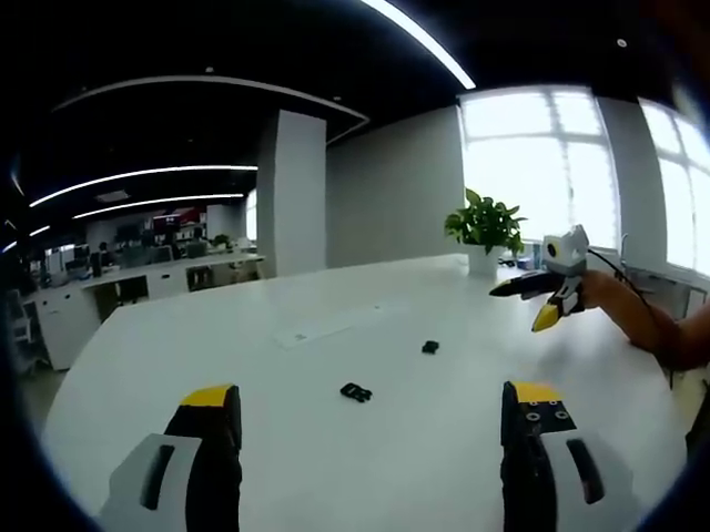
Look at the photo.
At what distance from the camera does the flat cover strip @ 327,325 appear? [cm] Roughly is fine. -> 44cm.
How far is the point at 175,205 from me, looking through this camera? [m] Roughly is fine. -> 4.34m.
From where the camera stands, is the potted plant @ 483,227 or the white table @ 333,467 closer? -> The white table.
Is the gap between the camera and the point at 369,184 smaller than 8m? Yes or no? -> Yes.
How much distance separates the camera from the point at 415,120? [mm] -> 2461mm.
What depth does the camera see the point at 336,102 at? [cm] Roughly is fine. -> 237cm.
